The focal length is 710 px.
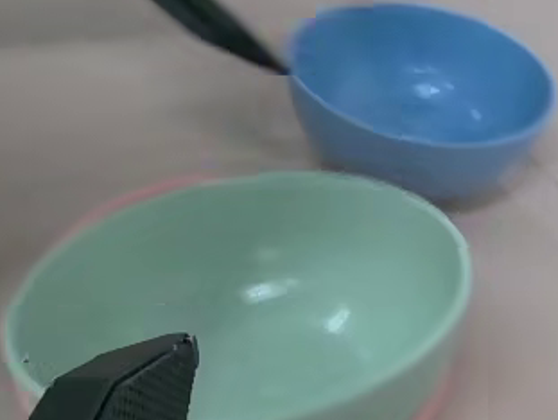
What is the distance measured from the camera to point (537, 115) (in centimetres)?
35.3

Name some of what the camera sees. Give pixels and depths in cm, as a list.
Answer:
- green bowl (248, 315): 27.5 cm
- blue bowl (418, 88): 39.6 cm

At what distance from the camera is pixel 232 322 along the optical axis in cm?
27.3

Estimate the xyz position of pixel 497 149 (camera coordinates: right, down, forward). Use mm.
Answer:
(97, -27, 310)

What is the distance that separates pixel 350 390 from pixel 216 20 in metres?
0.181

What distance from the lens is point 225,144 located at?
37.5 cm

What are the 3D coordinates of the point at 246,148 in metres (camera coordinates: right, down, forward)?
(-0.016, -0.031, 0.374)

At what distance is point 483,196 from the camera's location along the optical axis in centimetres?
35.7

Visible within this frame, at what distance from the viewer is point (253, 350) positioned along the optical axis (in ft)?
0.875

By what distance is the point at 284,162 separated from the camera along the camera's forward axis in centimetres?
36.7

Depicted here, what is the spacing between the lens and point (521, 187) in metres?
0.367

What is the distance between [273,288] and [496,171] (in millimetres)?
124

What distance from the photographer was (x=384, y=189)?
26.6 cm

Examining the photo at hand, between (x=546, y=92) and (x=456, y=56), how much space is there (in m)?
0.058
